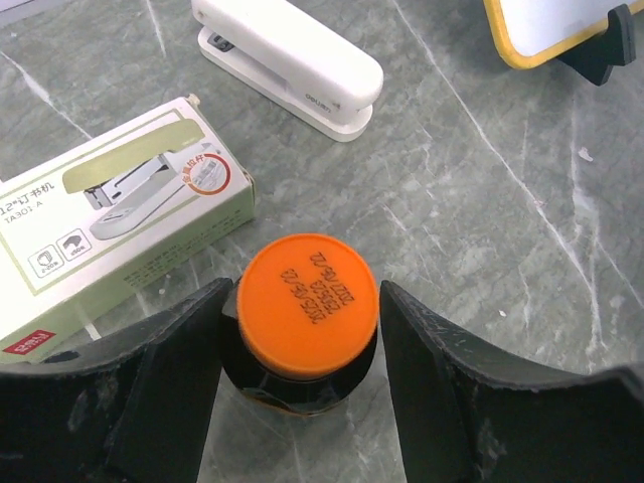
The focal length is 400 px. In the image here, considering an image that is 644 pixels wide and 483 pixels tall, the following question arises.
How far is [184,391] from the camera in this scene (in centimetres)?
9.9

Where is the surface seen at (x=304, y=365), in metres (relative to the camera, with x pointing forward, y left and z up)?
(0.071, 0.003, -0.022)

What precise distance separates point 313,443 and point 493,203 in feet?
0.480

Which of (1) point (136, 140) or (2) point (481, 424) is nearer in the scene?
(2) point (481, 424)

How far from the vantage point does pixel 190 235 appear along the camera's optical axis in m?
0.157

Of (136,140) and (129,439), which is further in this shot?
(136,140)

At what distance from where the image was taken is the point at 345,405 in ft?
0.532

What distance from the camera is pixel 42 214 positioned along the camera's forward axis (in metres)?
0.140

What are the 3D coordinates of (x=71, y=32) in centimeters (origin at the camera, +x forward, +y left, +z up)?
(21.6, 13.8, 11.7)

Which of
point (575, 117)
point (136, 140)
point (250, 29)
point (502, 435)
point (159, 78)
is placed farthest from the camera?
point (575, 117)

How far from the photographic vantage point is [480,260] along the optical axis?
19.3 cm

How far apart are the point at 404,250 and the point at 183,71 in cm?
15.3

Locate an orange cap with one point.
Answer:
(307, 303)

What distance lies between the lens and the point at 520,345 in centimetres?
18.0

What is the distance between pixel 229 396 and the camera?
6.24 inches

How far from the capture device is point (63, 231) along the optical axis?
0.456 feet

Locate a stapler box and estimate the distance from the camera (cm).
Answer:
[111,210], 14.3 cm

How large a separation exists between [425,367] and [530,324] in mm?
123

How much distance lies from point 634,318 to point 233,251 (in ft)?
0.646

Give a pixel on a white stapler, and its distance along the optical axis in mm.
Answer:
(291, 61), 181 mm
